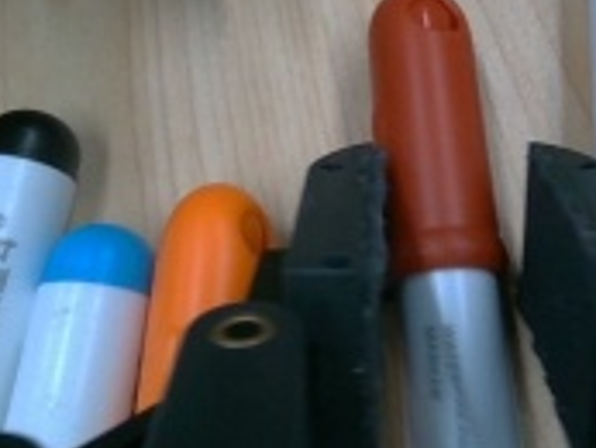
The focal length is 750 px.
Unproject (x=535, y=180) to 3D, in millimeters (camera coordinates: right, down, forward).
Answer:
(28, -5, 85)

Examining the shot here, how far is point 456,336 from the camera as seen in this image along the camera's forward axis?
0.10 m

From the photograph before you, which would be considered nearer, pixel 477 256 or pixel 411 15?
pixel 477 256

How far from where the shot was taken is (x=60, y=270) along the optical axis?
0.10 m

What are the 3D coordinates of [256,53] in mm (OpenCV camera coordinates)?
(-7, -29, 127)

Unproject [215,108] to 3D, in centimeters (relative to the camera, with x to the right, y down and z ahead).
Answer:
(-1.3, -1.9, 12.4)

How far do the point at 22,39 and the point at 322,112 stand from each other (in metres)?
0.06

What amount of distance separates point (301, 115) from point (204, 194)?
0.087 feet

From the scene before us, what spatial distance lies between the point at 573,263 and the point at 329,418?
0.095 feet

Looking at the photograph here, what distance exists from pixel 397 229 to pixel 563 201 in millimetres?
21

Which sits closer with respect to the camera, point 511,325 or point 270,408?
point 270,408

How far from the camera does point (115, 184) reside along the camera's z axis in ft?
0.40

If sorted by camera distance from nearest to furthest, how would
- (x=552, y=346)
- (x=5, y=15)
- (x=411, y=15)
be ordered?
(x=552, y=346)
(x=411, y=15)
(x=5, y=15)

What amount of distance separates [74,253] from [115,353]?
0.049 ft

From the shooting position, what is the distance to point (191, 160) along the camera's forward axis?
0.12m

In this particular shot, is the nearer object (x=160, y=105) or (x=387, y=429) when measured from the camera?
(x=387, y=429)

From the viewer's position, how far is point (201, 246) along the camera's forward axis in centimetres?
10.0

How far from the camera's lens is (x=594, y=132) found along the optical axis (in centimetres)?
11.5

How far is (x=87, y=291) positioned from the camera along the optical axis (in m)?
0.10

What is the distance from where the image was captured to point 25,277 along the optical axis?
10.5 centimetres

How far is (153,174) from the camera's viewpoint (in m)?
0.12

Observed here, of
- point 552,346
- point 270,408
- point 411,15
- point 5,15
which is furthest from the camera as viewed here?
point 5,15
